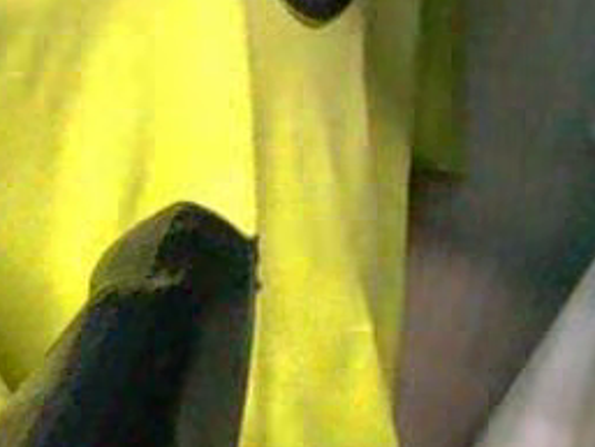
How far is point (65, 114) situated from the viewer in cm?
17.4

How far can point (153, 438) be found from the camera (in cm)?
6.7

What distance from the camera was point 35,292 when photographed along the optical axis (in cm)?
16.9

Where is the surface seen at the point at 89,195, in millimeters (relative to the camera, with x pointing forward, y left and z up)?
(182, 39, 5)

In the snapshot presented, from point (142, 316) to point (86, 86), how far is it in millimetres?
112

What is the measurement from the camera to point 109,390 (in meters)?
0.068

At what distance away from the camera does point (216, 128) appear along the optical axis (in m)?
0.228

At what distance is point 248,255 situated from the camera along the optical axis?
0.101m

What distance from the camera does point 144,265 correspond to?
0.083 meters

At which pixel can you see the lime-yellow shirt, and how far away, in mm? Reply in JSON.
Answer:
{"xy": [103, 59], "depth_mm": 185}

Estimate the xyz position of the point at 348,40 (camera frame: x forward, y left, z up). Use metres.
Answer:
(0.339, -0.019, 0.066)

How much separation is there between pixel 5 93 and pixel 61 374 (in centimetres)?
9.7

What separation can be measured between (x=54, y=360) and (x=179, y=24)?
0.147 meters

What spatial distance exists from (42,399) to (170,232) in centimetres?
2.6

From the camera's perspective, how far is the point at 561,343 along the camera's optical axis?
1.315 ft
